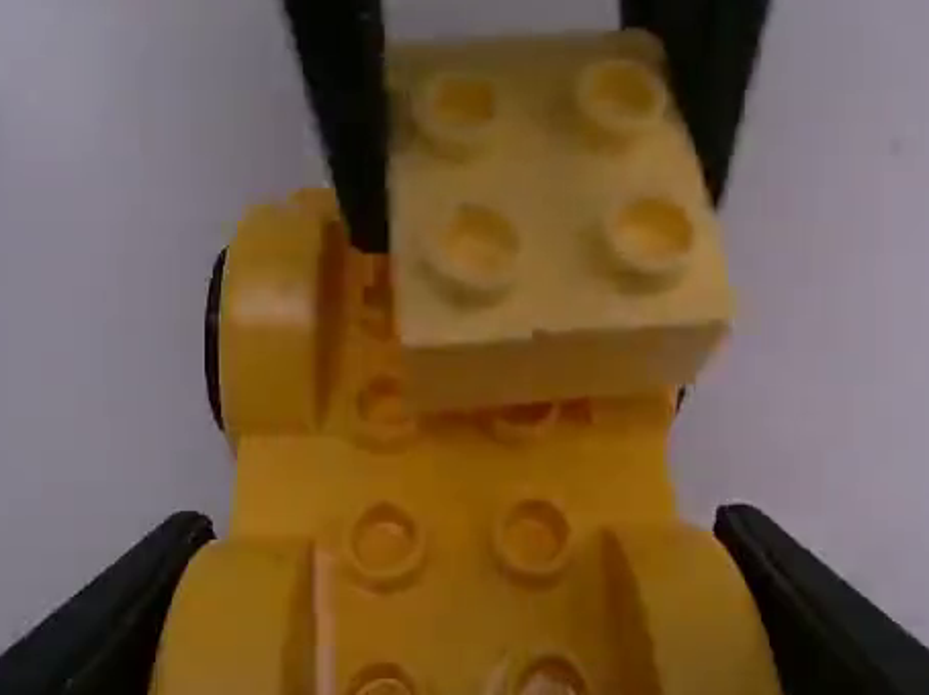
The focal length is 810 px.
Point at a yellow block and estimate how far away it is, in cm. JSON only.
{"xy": [555, 238], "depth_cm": 7.9}
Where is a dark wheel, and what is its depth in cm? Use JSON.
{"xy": [213, 319], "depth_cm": 9.3}
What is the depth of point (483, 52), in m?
0.090
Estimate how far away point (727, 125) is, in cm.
8.6
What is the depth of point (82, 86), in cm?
16.7
